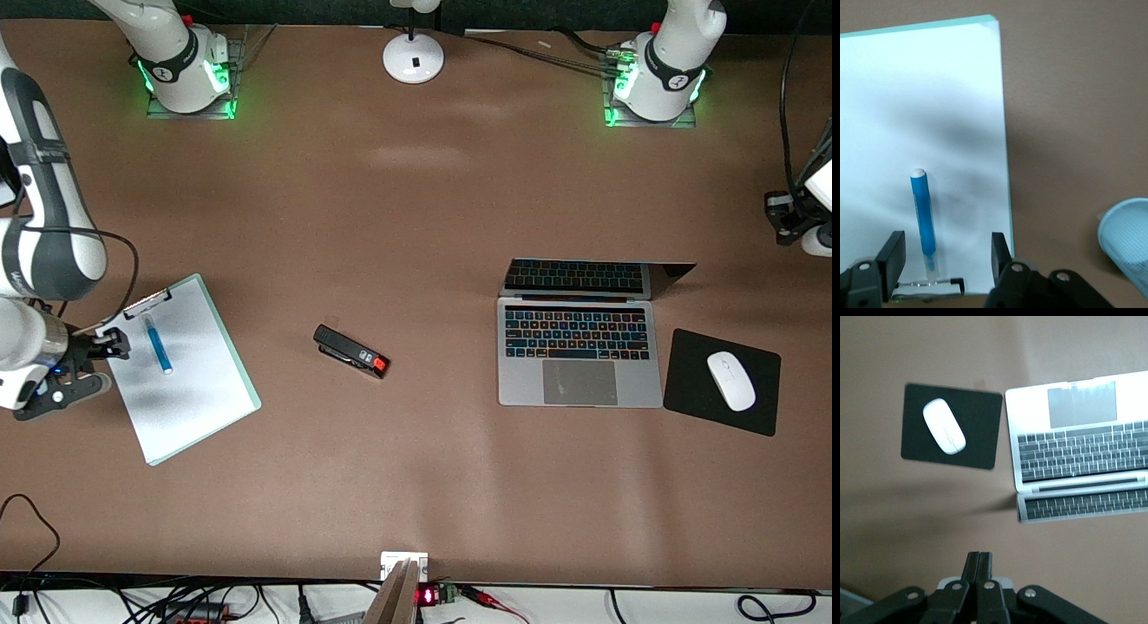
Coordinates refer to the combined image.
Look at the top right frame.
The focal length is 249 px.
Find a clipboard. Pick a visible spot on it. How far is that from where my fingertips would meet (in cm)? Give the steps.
Where the fingertips would meet: at (949, 245), depth ≈ 16.4 cm
Clipboard: at (855, 103), depth ≈ 25.5 cm
Forward = object depth − fingertip depth = 25.5 − 16.4 = 9.1 cm
Right of the fingertips ≈ -10.3 cm
Down from the fingertips ≈ -11.3 cm
Total distance = √(forward² + right² + down²) = √(9.1² + (-10.3)² + (-11.3)²) = 17.8 cm
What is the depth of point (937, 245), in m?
0.289
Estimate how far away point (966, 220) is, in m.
0.281
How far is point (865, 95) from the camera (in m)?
0.252
